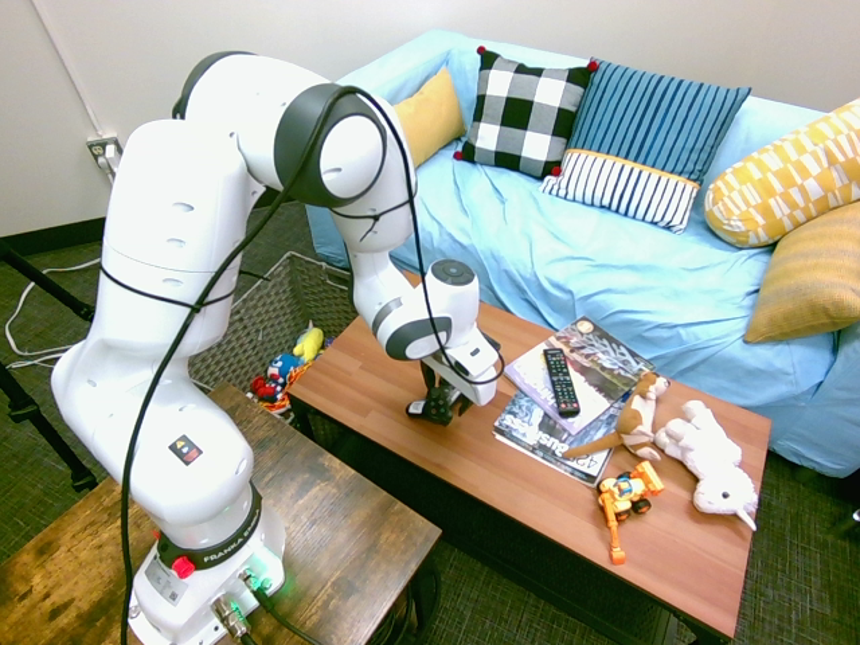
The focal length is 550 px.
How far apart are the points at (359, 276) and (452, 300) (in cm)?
14.6
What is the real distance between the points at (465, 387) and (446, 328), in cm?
18.8
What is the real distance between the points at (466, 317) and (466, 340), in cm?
5.8
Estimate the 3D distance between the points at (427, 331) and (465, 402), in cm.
26.2
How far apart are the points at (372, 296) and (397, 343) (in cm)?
9.1
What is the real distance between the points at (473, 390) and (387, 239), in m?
0.405
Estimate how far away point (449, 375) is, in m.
1.007
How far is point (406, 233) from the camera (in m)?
0.652
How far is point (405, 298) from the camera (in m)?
0.847
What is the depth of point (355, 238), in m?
0.670
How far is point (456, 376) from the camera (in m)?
0.990
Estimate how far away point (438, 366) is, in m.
1.020
